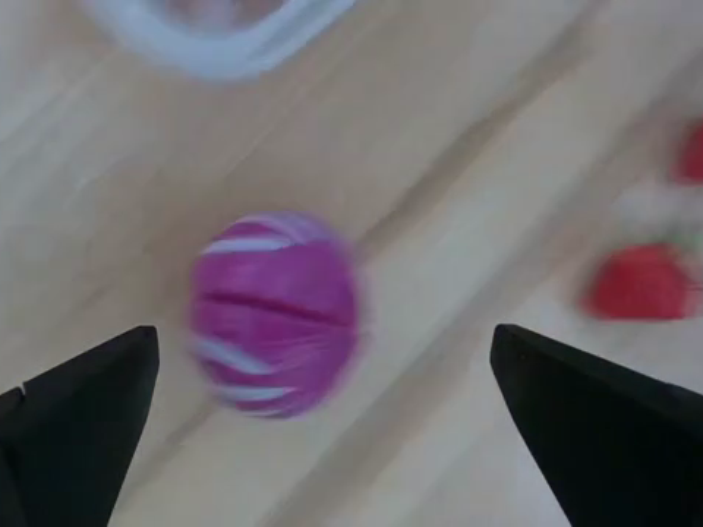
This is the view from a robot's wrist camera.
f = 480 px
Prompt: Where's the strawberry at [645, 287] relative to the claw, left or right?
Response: Right

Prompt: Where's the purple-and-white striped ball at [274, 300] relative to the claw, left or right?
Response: Left

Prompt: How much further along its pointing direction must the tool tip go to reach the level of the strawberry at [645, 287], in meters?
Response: Approximately 0.064 m

